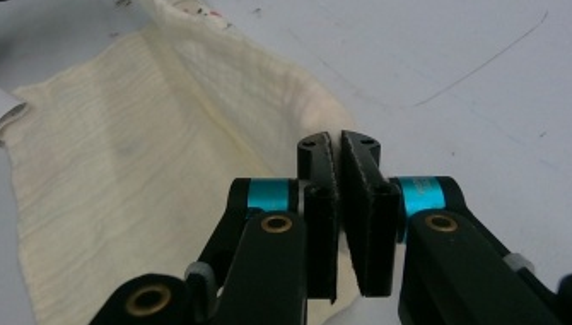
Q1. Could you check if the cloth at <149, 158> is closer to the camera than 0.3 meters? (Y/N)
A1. Y

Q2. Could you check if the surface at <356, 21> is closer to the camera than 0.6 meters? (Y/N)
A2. Y

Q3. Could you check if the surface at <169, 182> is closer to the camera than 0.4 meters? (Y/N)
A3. Y

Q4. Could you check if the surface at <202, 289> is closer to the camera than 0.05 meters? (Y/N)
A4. N

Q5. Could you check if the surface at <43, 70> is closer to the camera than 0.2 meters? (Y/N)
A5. N

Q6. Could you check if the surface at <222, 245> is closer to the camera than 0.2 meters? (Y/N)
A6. Y

